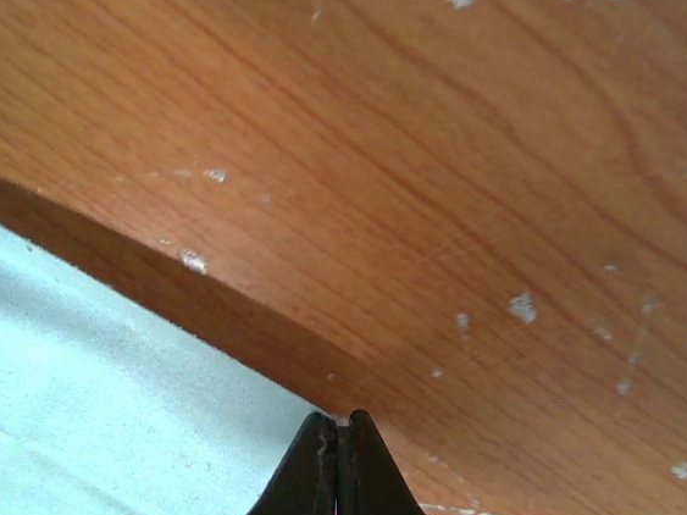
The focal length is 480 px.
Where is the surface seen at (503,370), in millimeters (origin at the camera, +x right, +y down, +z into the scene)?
(33, 24, 100)

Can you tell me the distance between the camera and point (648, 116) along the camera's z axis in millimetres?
89

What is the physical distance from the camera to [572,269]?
9.5cm

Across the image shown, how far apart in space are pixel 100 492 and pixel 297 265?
0.073 m

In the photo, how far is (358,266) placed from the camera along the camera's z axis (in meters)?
0.096

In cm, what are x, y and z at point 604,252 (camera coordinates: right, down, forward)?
(5.1, -0.1, 9.4)

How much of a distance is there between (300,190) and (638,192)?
6.4 centimetres

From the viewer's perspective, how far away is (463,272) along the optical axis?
9.6cm

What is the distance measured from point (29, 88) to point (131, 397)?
0.066 meters

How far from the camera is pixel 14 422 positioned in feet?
0.348

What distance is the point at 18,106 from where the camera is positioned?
91mm

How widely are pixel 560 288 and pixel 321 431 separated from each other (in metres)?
0.055

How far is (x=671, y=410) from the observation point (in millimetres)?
101

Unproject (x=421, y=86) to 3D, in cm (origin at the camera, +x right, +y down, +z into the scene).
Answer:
(1.4, -3.1, 8.9)

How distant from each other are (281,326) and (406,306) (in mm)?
26

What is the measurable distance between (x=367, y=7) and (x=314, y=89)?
0.017 metres

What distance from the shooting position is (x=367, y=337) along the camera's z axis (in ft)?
0.326

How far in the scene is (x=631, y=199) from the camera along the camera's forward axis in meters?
0.092

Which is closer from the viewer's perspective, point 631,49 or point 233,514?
point 631,49
